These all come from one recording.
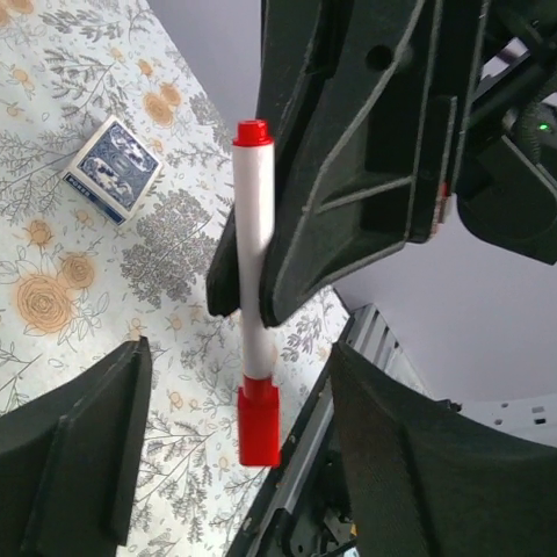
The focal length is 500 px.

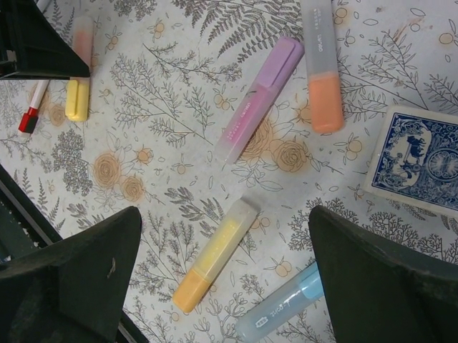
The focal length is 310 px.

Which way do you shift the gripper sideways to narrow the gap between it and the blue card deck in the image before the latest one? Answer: left
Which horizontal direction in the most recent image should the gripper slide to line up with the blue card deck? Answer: right
